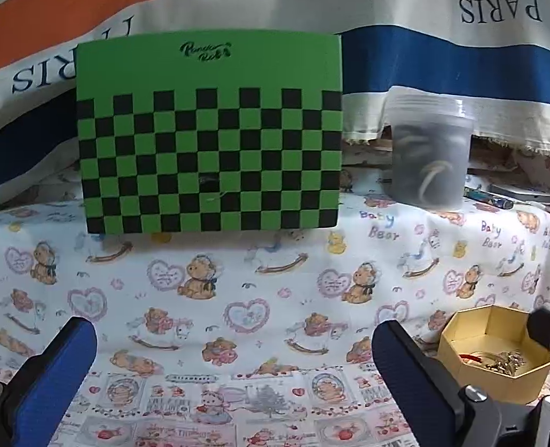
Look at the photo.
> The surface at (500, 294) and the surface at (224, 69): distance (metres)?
0.355 metres
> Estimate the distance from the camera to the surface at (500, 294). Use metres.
That's 0.302 metres.
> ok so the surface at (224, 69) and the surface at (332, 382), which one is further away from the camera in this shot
That's the surface at (332, 382).
